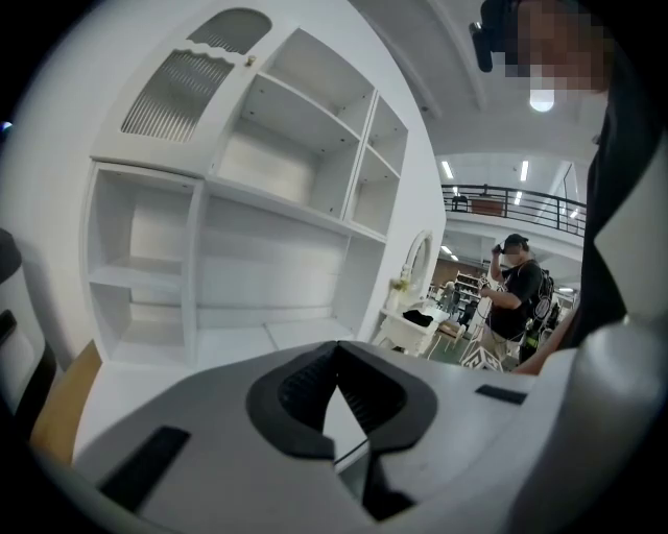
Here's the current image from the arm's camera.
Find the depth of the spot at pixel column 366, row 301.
The camera is 29.2 in from the spot at pixel column 366, row 301.

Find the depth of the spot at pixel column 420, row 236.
The camera is 56.7 in from the spot at pixel column 420, row 236.

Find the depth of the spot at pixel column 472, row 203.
The camera is 137.1 in from the spot at pixel column 472, row 203.

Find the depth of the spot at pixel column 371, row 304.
The camera is 29.4 in from the spot at pixel column 371, row 304.

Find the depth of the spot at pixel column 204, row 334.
The camera is 18.1 in from the spot at pixel column 204, row 334.

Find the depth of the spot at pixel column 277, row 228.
The camera is 24.1 in from the spot at pixel column 277, row 228.

